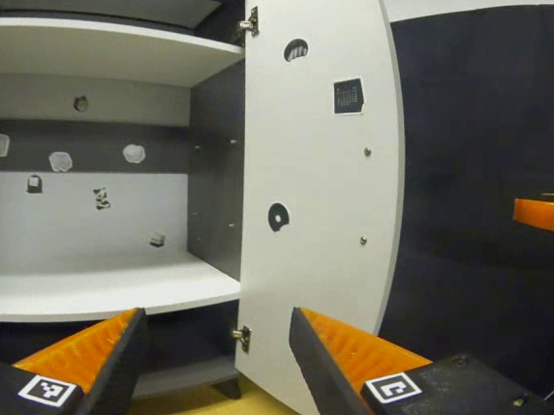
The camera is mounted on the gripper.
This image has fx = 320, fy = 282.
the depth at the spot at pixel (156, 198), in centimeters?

64.3 cm

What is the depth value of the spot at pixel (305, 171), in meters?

0.355 m

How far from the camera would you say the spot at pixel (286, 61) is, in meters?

0.366 m

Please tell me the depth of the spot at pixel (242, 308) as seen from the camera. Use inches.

18.7 in

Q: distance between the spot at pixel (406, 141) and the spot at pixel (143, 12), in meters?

0.921 m

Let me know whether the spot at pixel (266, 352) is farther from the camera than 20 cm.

Yes

